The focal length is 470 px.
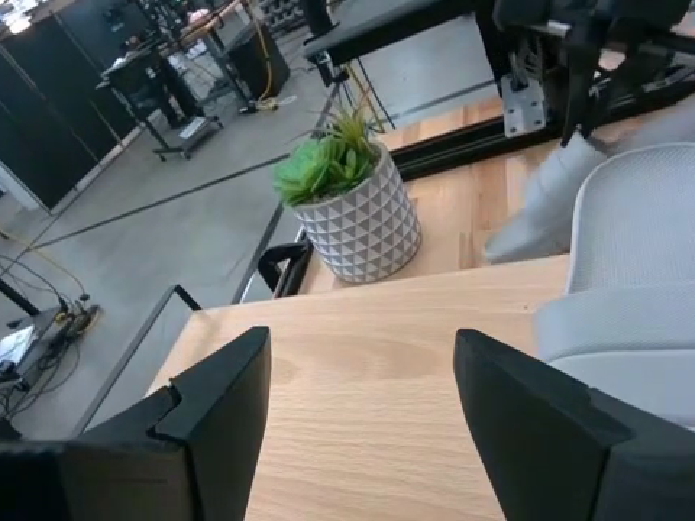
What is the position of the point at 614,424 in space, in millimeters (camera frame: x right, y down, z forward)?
(36, 22, 65)

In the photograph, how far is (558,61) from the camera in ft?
1.771

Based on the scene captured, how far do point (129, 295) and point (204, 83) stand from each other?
2732 mm

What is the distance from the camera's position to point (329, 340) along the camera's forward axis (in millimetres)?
392

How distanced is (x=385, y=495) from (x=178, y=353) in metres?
0.228

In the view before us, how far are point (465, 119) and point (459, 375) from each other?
0.720 m

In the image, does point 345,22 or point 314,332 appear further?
point 345,22

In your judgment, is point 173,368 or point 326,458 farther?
point 173,368

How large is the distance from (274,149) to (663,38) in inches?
123.77

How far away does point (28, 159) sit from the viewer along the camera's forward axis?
13.759ft

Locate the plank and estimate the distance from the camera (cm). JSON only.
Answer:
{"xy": [390, 361], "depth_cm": 34.9}

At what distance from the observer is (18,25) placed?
4.016m

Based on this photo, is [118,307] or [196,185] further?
[196,185]

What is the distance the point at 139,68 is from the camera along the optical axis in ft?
13.060

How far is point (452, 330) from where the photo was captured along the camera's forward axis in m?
0.346

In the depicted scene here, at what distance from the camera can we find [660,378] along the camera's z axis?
0.152 m

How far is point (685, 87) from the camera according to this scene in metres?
0.559

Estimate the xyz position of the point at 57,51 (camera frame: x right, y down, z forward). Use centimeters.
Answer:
(-272.6, -196.4, 423.0)
